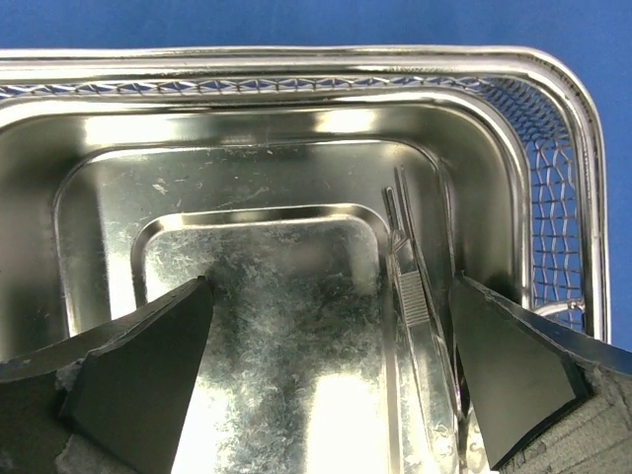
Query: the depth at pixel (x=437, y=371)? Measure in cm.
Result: Approx. 15.8 cm
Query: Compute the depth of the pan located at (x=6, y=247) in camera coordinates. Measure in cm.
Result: Approx. 13.7 cm
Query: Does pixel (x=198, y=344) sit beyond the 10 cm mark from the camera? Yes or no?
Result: Yes
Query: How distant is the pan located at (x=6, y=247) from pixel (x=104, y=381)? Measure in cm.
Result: Approx. 8.2 cm
